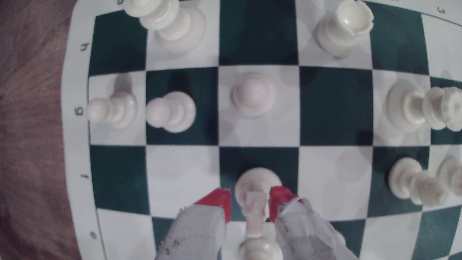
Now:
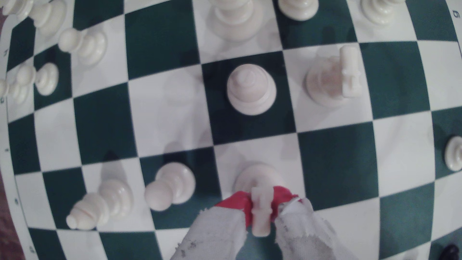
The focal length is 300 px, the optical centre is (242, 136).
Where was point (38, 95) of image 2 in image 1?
[154, 126]
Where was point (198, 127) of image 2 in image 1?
[359, 202]
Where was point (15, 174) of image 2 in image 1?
[97, 207]
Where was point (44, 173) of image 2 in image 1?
[155, 218]
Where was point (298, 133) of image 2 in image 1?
[422, 212]
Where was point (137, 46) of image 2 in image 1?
[313, 110]
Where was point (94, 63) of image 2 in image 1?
[259, 116]
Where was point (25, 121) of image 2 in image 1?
[126, 153]
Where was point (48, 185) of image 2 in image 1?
[158, 232]
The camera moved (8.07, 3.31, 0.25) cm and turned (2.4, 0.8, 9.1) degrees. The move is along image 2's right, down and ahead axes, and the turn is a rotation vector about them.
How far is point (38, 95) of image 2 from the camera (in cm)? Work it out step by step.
In image 1: (154, 126)
Lens distortion: too large to triangulate
Depth by eye ≈ 13.7 cm
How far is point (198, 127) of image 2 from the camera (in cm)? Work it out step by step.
In image 1: (359, 202)
Lens distortion: too large to triangulate
Depth by eye ≈ 13.2 cm
